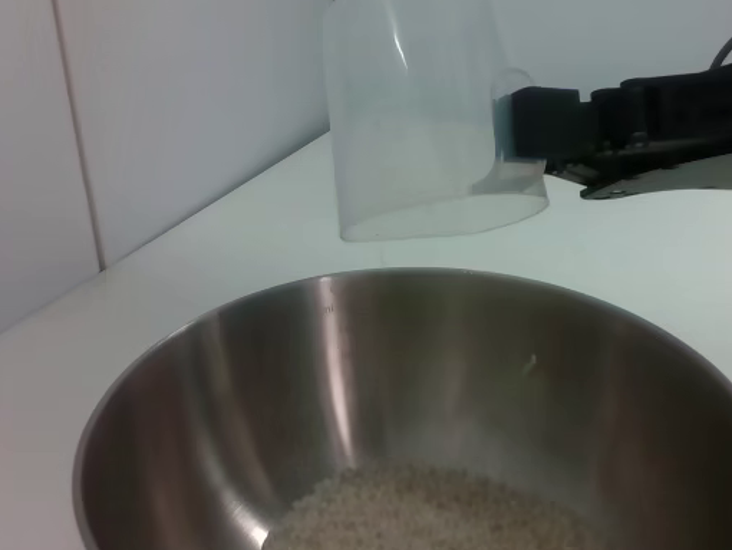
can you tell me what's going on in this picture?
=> a black gripper is holding a clear plastic cup tipped upside down near a shiny metal bowl with pale grains in it, on a white surface.
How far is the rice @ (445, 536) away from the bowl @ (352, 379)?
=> 8.0 centimeters.
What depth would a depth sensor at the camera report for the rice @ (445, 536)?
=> 36.1 centimeters.
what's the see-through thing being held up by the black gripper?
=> a clear plastic cup
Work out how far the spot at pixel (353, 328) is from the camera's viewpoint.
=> 39.8 centimeters.
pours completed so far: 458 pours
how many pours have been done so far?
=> 458 pours have been done so far.
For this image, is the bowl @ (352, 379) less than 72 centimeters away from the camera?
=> Yes.
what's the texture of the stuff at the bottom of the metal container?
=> grainy
